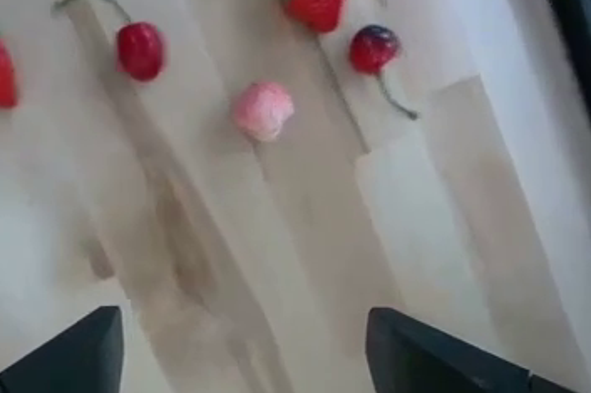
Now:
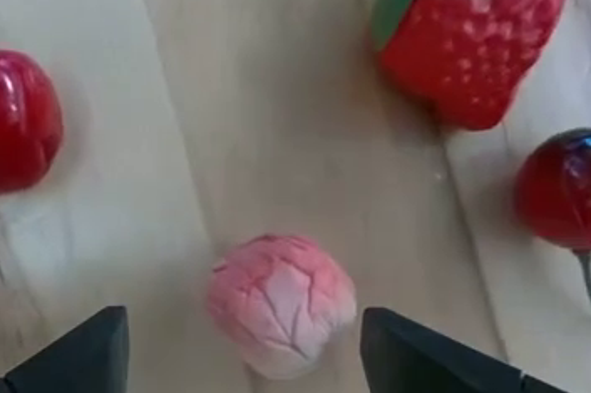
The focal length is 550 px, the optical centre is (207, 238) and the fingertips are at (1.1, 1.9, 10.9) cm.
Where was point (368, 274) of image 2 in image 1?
[296, 96]
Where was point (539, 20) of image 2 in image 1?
out of view
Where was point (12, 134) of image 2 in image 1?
[150, 55]
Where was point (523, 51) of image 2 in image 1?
out of view
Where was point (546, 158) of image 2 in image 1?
[357, 38]
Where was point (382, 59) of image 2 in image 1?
[288, 8]
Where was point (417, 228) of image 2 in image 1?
[312, 76]
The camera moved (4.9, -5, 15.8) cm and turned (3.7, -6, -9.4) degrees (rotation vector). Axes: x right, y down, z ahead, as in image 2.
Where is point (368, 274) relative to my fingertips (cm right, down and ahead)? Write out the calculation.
Match in image 1: (296, 96)
Lens distortion: small
Corrected for the turn = (296, 96) rotated by (-3.7, 6, 9.4) degrees = (374, 151)
Parallax in y = 151 - 274 = -123 px
Pixels from centre = 151 - 238 = -87 px
Depth = (focal length * move down - pixels from centre * move ahead) / parallax = (550 * (-5) - (-87) * 15.8) / (-123) = (-2750 - (-1374.6)) / (-123) = -1375.4 / (-123) = 11.2 cm
Right of the camera = (x - centre x) * depth / focal length = (368 - 207) * 11.2 / 550 = 3.3 cm
Down from the camera = (y - centre y) * depth / focal length = (274 - 238) * 11.2 / 550 = 0.7 cm
From the fingertips = (right, down, depth) - fingertips = (3.3, 0.7, 11.2) - (1.1, 1.9, 10.9) = (2.2, -1.2, 0.3) cm
Would the fingertips close on that exact spot? maybe
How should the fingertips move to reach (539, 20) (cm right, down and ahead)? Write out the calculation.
Match in image 1: out of view, so can't triangulate
Depth by eye ≈ 9.0 cm
Right of the camera = (x - centre x) * depth / focal length = (539 - 207) * 9.0 / 550 = 5.4 cm
Down from the camera = (y - centre y) * depth / focal length = (20 - 238) * 9.0 / 550 = -3.6 cm
From the fingertips = (right, down, depth) - fingertips = (5.4, -3.6, 9.0) - (1.1, 1.9, 10.9) = (4.3, -5.5, -1.9) cm
Would the fingertips close on that exact spot? no
